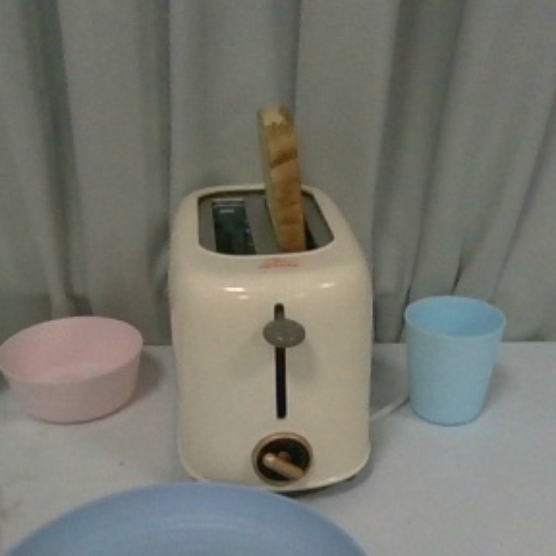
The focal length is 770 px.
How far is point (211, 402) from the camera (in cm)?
48.9
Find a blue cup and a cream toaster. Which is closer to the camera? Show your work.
Blue cup: at (462, 373), depth ≈ 58.8 cm
Cream toaster: at (273, 325), depth ≈ 45.4 cm
Depths: 45.4 < 58.8
Closer: cream toaster
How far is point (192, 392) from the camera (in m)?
0.497
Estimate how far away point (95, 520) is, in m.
0.486
